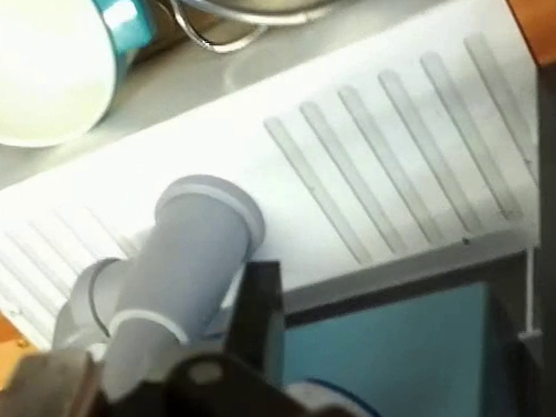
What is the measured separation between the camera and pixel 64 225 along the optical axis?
416mm

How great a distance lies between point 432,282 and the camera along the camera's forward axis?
36.1 centimetres

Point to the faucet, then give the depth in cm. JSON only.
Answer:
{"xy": [185, 259], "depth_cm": 34.0}

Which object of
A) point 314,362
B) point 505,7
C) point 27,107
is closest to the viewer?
point 505,7

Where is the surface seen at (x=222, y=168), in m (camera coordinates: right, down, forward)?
(-0.024, -0.018, 0.364)

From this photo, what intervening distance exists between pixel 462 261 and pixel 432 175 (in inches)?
1.84

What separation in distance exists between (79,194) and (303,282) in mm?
115

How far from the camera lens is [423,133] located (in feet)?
1.059

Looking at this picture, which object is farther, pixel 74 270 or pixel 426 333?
pixel 74 270

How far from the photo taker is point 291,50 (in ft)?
1.121

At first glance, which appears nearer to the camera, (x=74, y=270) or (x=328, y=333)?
(x=328, y=333)

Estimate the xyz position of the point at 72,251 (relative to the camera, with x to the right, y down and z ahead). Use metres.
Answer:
(-0.103, 0.022, 0.426)

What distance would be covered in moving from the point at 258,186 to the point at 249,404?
0.857 ft

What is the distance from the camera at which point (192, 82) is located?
37.6cm

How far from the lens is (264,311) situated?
0.134 m

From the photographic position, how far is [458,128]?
31.7cm

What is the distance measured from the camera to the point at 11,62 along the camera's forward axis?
435mm

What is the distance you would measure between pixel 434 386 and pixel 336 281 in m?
0.105
